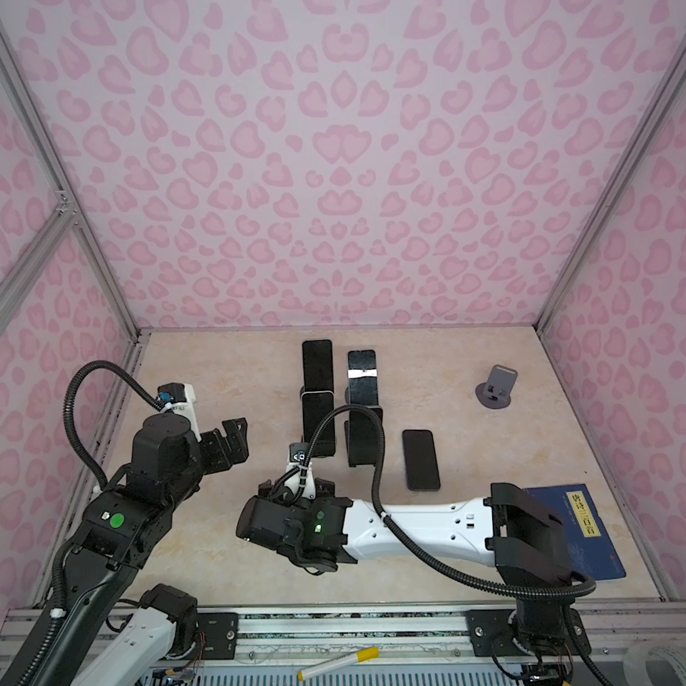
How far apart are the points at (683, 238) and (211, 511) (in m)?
1.065
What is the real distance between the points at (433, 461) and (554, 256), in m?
0.616
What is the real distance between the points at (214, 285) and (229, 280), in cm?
4.5
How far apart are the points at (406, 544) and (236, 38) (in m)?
0.856
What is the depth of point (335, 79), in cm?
80.2
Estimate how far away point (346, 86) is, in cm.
81.1
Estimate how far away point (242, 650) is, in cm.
73.4
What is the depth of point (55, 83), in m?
0.786
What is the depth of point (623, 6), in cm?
71.9
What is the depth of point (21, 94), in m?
0.767
